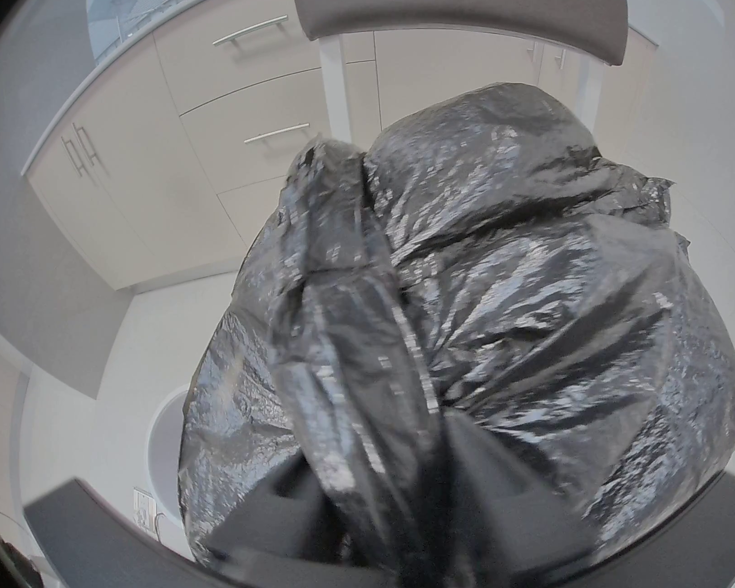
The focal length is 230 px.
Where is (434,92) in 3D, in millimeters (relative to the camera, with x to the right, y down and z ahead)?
(132, -431, 391)

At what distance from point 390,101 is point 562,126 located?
42.6 centimetres

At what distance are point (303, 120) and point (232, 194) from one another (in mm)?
273

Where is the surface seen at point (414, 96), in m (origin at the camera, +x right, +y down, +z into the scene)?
(0.088, -0.421, 0.400)

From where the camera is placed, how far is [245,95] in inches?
14.77

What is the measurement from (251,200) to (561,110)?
0.666 metres

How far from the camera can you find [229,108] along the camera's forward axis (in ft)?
1.281

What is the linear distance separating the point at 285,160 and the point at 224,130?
0.528 feet

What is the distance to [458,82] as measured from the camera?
1.209 ft

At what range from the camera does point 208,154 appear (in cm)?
46.3

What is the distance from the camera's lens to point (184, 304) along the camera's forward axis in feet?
2.619

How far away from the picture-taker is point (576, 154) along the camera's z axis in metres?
0.105

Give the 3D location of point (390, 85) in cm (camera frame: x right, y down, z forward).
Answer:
(3.5, -42.8, 38.4)

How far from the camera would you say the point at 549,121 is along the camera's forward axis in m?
0.113

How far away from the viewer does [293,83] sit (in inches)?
14.62

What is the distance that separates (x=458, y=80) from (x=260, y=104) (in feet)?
1.385

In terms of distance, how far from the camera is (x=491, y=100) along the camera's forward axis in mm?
127
